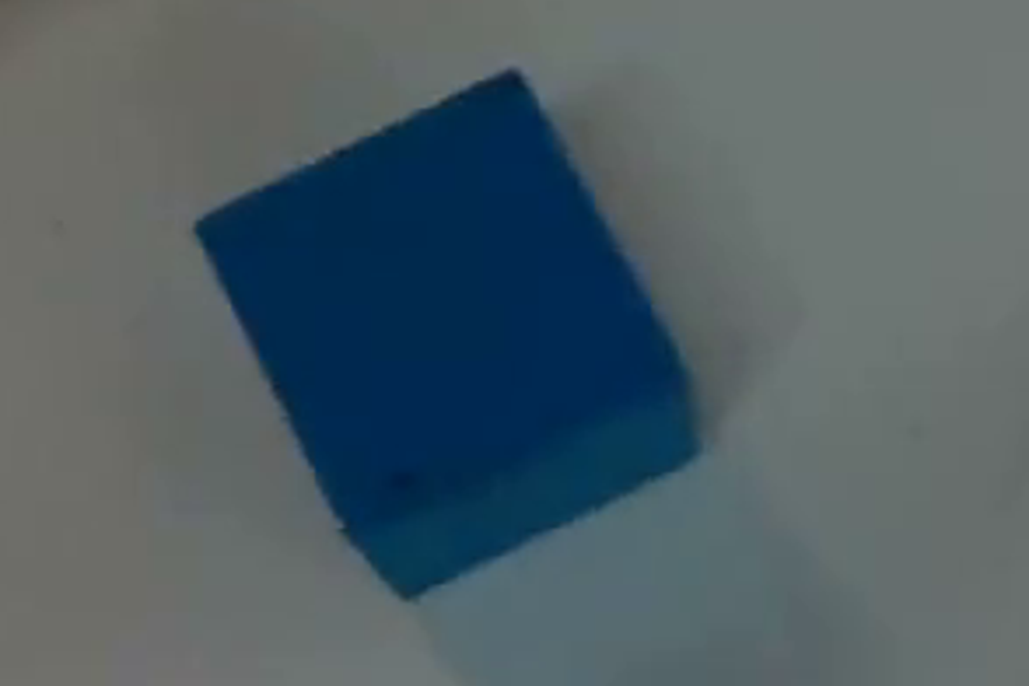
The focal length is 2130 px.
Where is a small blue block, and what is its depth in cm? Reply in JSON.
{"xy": [442, 309], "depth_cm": 26.8}
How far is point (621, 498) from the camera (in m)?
0.32
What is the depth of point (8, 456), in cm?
32.2
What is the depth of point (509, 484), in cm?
27.4
